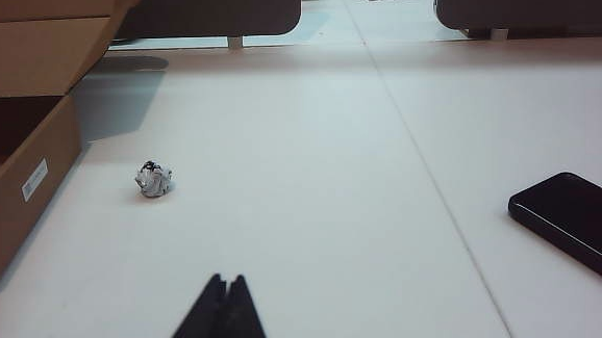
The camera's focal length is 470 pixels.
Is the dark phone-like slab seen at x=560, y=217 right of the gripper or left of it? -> Right.
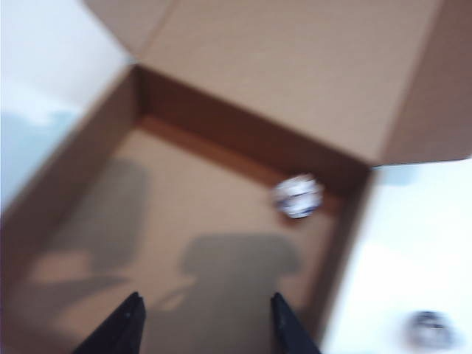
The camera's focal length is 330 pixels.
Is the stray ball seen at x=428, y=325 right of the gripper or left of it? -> Right.
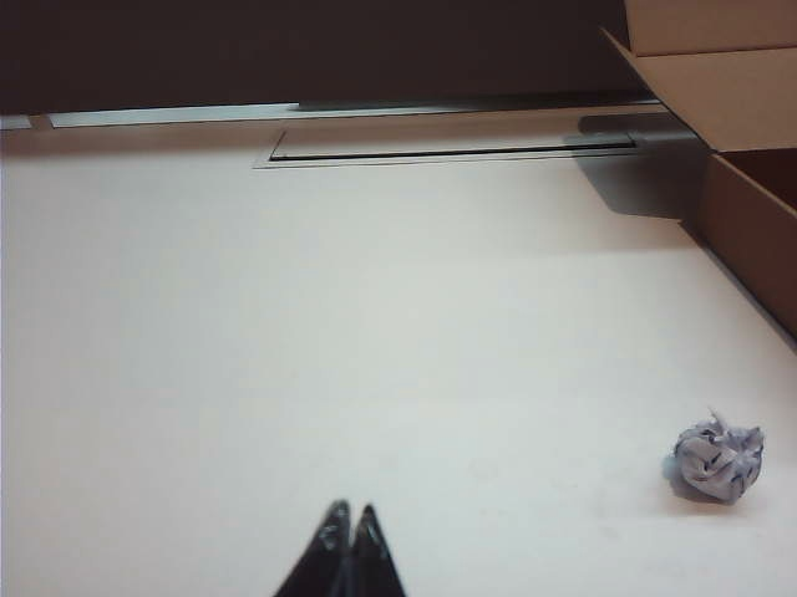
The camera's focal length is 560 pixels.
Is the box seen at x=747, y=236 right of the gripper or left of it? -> Right.
